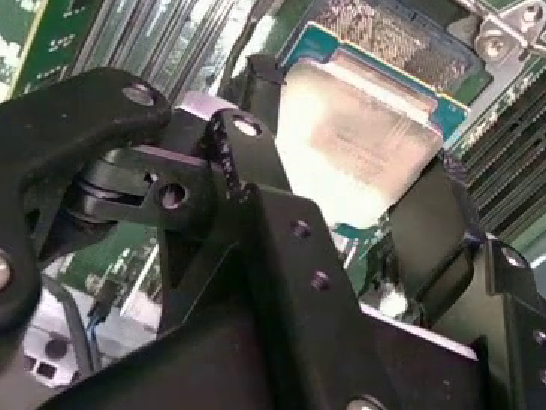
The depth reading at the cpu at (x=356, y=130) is 5.5 in.
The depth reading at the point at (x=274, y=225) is 3.3 in.
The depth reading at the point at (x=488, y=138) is 7.3 in.
